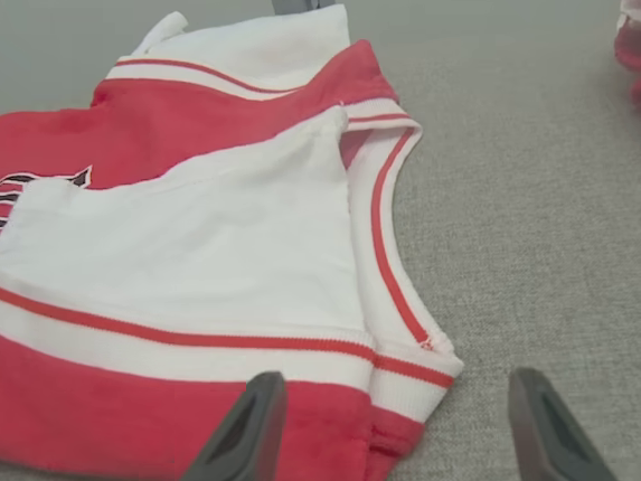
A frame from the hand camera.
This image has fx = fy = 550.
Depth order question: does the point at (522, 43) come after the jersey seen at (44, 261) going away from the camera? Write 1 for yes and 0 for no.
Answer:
1
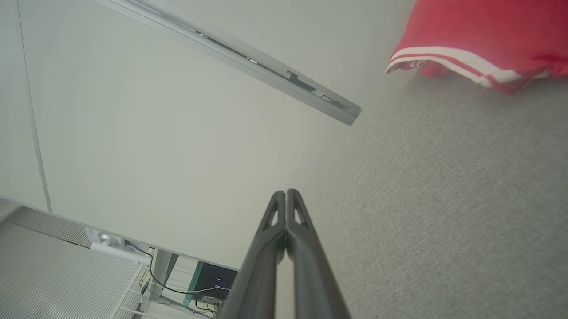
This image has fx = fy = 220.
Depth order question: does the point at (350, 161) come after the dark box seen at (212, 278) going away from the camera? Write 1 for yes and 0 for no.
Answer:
0
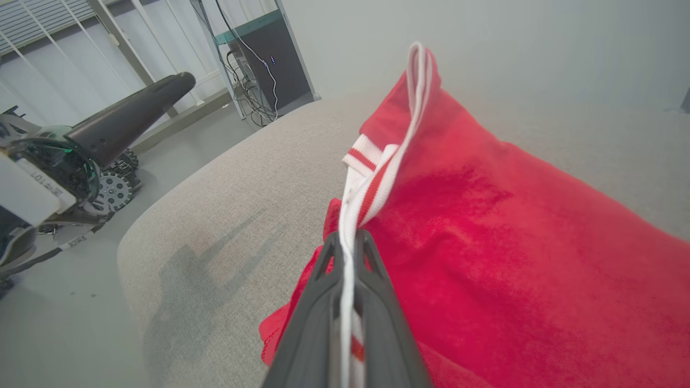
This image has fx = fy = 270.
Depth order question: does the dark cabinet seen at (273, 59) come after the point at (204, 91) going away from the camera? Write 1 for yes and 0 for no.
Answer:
0
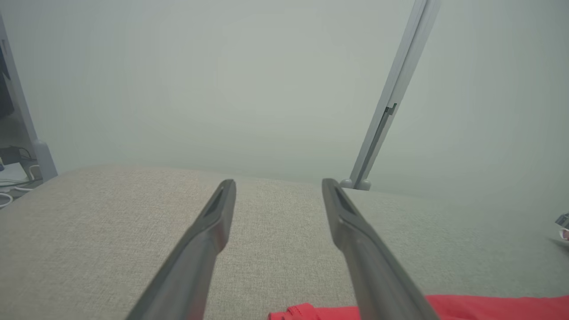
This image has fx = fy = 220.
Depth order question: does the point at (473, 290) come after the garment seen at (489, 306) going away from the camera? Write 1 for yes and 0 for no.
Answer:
1
